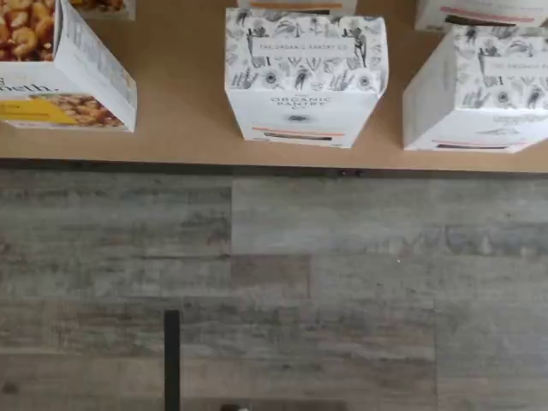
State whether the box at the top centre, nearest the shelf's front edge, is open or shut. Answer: Shut
300 millimeters: is the spot at pixel [352, 363] farther than that from the camera? Yes or no? Answer: Yes
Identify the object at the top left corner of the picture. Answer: It is a food box with a picture of food on it.
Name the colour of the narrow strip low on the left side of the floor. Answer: The strip is black.
